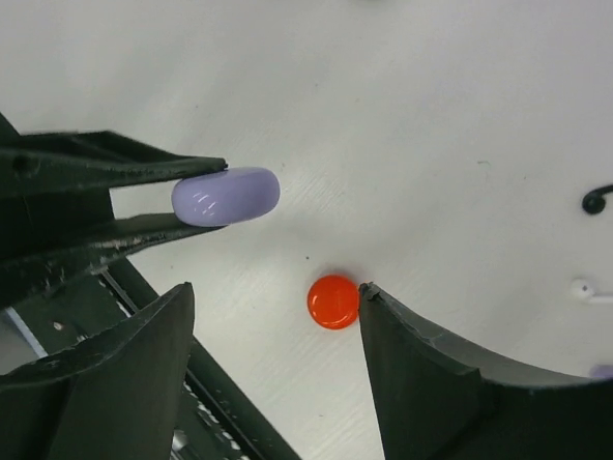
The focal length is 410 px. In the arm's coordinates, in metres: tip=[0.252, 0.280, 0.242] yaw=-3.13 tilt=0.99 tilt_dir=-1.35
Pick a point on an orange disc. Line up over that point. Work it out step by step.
Orange disc: at (333, 298)
Going straight down, the gripper lands at: (355, 279)
Error right in the image ≈ -0.017 m
Error up in the image ≈ -0.017 m
Image right, in the arm's axes = (cos(yaw), sin(yaw)) = (cos(-3.13), sin(-3.13)) = (-1.000, -0.012)
Image up, in the arm's axes = (-sin(yaw), cos(yaw)) = (0.012, -1.000)
Move = error right * image right + error up * image up = -0.017 * (-1.000, -0.012) + (-0.017) * (0.012, -1.000) = (0.017, 0.017) m
Target = tip + move = (0.252, 0.280) + (0.017, 0.017) = (0.269, 0.297) m
Length of the move = sqrt(0.017^2 + 0.017^2) = 0.024 m
Lined up already (within 0.02 m)? 0.024 >= 0.02, so no
